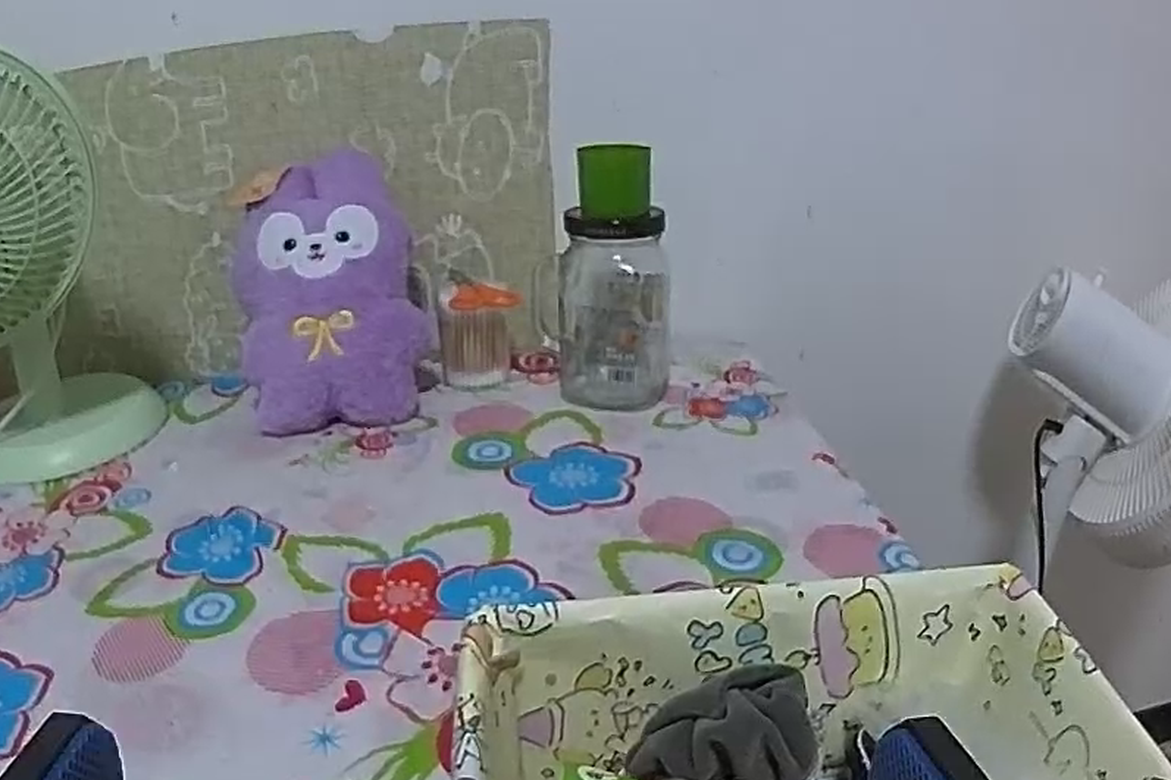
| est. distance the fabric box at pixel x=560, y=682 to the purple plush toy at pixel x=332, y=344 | 40.4 cm |
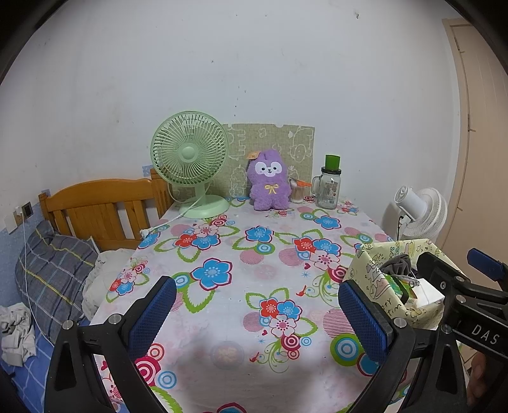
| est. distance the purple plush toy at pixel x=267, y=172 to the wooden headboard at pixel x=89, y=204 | 84.7 cm |
